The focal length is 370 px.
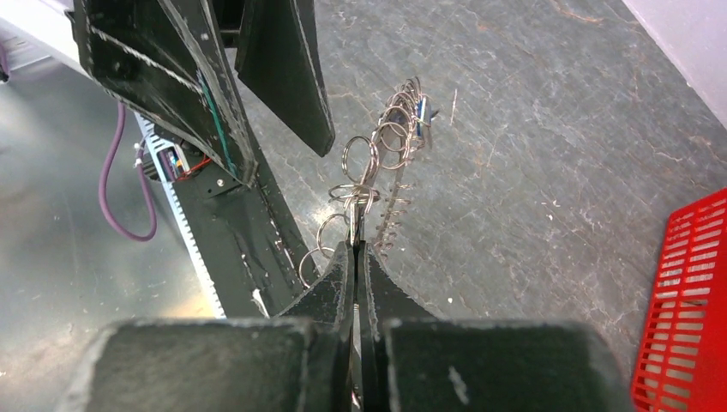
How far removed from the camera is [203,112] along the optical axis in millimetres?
145

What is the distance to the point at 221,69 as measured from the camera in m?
0.133

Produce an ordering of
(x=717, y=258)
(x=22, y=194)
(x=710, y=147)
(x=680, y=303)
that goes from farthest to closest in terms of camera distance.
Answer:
(x=710, y=147)
(x=22, y=194)
(x=680, y=303)
(x=717, y=258)

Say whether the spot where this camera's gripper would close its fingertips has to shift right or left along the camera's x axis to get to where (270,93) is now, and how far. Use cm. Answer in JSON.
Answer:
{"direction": "left", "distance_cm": 4.5}

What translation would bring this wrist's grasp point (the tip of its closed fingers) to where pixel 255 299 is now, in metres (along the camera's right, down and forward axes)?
(-0.149, 0.113, 0.371)

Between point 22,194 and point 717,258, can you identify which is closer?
point 717,258

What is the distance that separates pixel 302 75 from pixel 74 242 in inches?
21.54

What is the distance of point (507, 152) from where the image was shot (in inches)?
23.21

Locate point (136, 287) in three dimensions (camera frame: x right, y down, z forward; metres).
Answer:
(-0.320, 0.115, 0.521)

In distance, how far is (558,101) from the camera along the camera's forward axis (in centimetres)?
61.5

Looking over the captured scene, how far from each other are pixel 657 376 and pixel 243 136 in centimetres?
57.3

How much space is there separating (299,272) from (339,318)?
1.552ft

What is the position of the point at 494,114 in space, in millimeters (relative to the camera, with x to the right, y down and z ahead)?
(218, -152, 606)

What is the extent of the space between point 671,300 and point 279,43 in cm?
58.1

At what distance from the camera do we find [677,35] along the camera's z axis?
2.046 ft

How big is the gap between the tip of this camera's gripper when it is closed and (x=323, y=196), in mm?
421

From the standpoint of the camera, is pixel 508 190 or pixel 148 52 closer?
pixel 148 52

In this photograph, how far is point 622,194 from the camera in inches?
22.70

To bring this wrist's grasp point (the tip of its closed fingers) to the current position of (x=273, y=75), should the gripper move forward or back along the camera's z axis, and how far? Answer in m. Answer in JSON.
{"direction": "forward", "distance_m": 0.034}

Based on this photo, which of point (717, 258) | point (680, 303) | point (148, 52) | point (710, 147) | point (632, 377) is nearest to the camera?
point (148, 52)

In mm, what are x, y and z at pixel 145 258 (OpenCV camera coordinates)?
(-314, 75, 532)

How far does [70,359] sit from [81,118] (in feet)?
1.189

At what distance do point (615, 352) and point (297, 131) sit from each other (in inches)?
22.28

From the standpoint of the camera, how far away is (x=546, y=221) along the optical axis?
0.562m

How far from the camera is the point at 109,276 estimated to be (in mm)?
524

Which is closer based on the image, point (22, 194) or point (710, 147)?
point (22, 194)

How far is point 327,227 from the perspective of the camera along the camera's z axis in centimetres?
55.3
